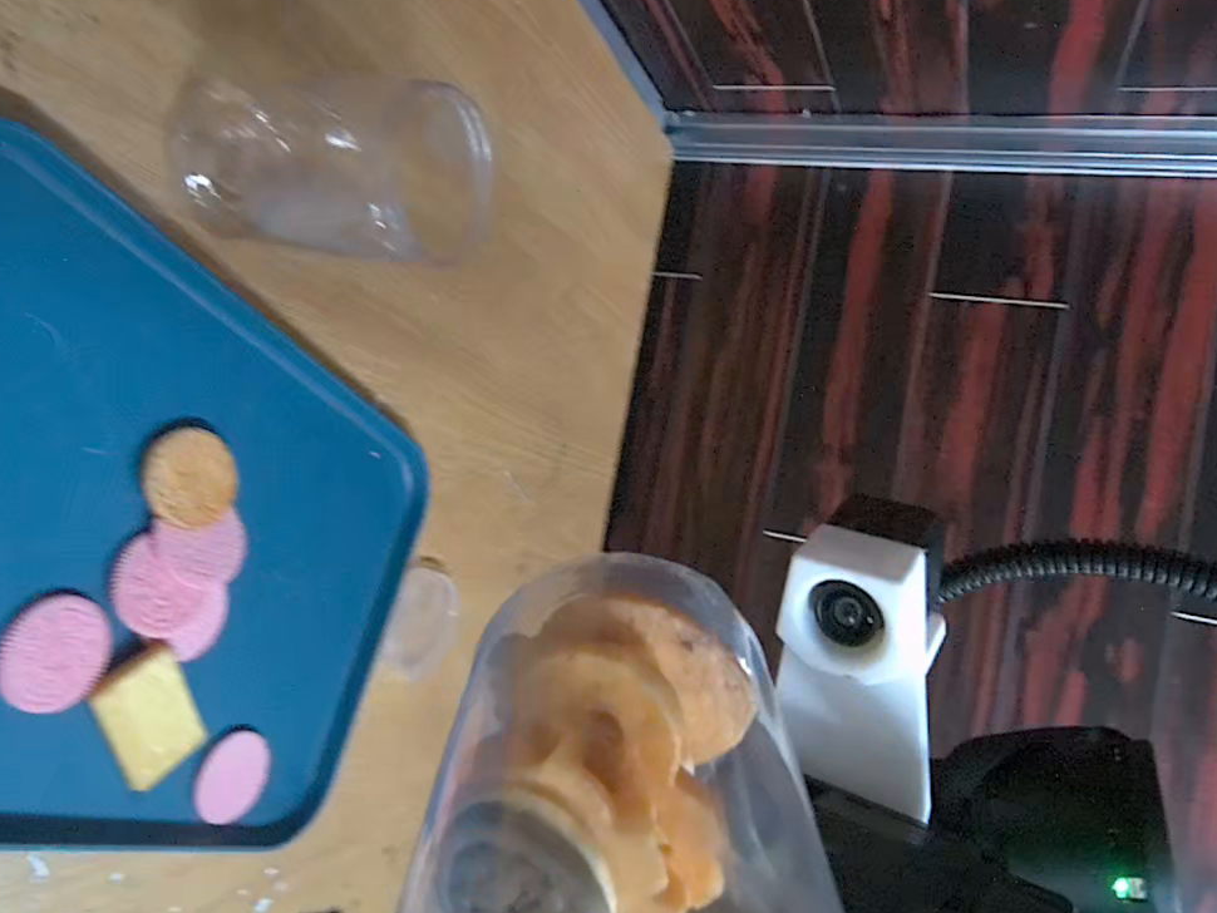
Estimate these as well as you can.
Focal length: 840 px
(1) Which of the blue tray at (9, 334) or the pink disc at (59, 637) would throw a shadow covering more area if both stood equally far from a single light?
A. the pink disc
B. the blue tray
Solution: B
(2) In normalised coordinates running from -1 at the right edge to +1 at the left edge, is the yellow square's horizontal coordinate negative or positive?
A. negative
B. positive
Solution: B
